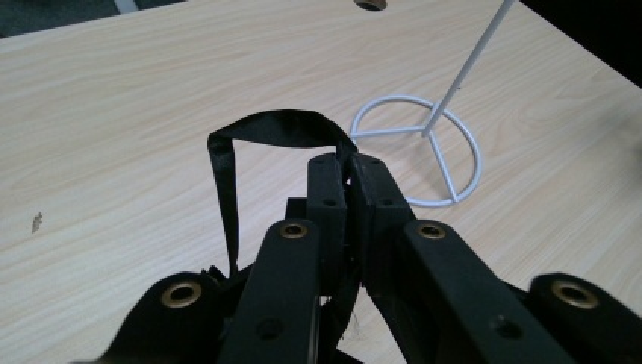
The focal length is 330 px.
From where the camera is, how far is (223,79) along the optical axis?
0.343 m

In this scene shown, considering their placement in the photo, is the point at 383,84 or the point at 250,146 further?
the point at 383,84

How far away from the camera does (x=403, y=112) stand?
35.8 cm

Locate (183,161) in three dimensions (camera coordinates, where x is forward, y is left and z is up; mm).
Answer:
(289, 121, 18)

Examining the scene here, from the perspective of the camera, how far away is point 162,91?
0.323 metres

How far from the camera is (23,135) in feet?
0.909

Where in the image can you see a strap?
[262, 129]

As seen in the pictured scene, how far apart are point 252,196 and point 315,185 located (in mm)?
197

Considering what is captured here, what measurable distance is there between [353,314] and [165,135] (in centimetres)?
22.4

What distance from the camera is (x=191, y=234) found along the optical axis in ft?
0.844

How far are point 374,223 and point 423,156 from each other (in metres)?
0.266

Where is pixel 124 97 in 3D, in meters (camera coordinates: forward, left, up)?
(0.313, 0.188, 0.081)

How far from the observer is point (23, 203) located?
250 millimetres

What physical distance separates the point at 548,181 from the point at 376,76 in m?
0.216

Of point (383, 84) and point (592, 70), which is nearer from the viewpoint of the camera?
point (383, 84)

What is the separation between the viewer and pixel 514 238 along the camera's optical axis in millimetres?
301

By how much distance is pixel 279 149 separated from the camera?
12.22 inches

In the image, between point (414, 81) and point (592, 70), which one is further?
point (592, 70)
